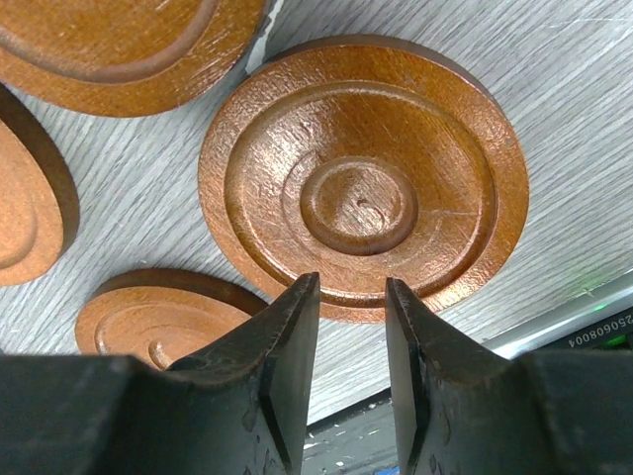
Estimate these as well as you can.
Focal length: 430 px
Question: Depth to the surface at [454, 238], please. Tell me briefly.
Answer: The z-distance from the camera to the surface at [454, 238] is 0.15 m.

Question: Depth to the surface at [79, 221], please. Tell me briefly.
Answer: The z-distance from the camera to the surface at [79, 221] is 0.18 m.

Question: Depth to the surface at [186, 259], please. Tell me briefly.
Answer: The z-distance from the camera to the surface at [186, 259] is 0.19 m.

